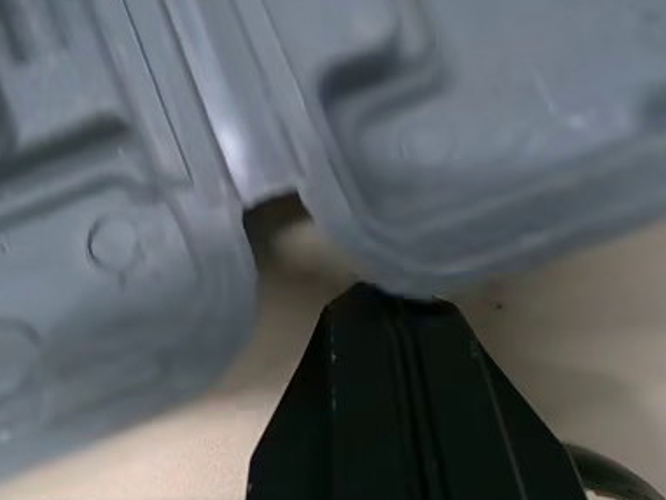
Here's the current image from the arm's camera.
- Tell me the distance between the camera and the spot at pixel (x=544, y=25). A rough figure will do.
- About 84 millimetres
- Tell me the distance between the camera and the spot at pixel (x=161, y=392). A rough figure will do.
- About 82 millimetres
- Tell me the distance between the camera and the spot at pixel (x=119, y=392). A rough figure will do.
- About 82 millimetres
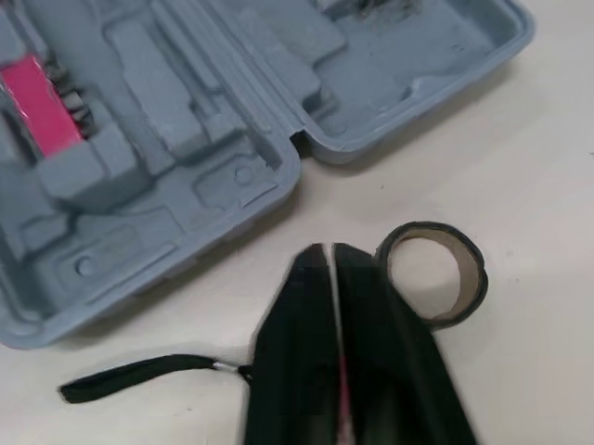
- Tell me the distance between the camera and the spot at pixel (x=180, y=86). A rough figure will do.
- About 148 millimetres
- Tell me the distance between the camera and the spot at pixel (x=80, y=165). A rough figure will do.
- About 133 millimetres
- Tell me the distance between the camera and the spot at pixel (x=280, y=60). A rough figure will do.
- About 152 millimetres
